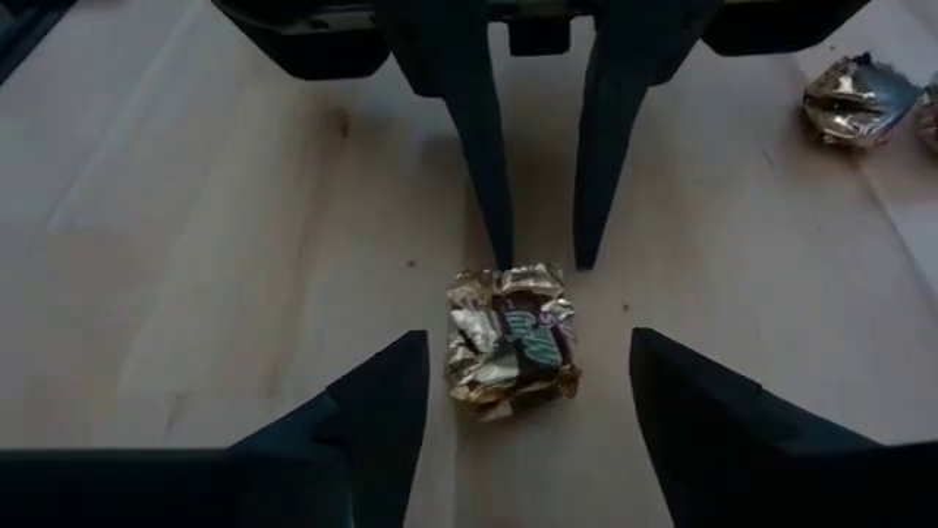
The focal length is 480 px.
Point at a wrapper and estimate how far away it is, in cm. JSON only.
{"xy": [513, 368], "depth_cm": 10.9}
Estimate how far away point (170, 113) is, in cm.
18.6
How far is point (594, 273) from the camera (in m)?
0.143
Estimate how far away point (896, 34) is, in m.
0.212
